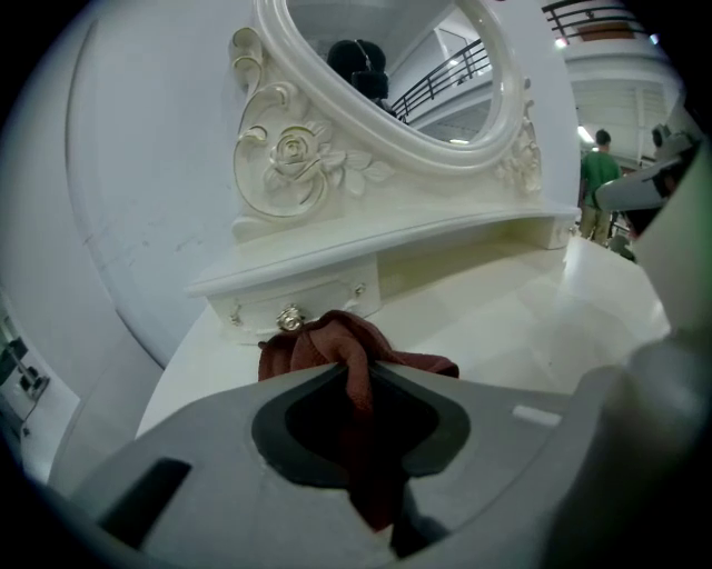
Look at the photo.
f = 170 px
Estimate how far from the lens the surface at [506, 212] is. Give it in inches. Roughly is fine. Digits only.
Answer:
7
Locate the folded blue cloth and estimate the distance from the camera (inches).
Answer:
No folded blue cloth in this image.
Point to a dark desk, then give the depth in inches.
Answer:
Not in frame.
